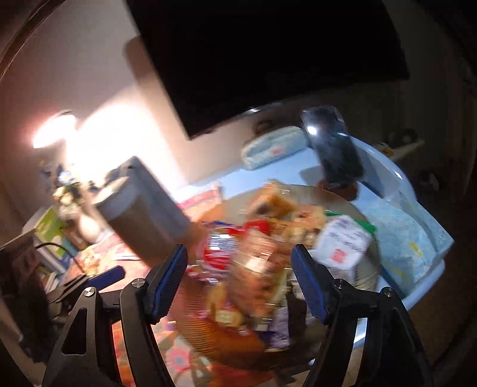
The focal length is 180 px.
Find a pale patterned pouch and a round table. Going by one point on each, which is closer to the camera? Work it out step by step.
Pale patterned pouch: at (274, 149), depth ≈ 50.0 cm
Round table: at (379, 165), depth ≈ 24.1 cm
Compare the depths: 24.1 < 50.0
Closer: round table
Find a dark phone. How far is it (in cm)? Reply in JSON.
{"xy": [334, 149], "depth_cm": 28.1}
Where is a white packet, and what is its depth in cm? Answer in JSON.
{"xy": [340, 241], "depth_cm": 15.5}
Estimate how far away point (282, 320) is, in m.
0.13
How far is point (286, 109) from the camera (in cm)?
52.6
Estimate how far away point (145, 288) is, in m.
0.07
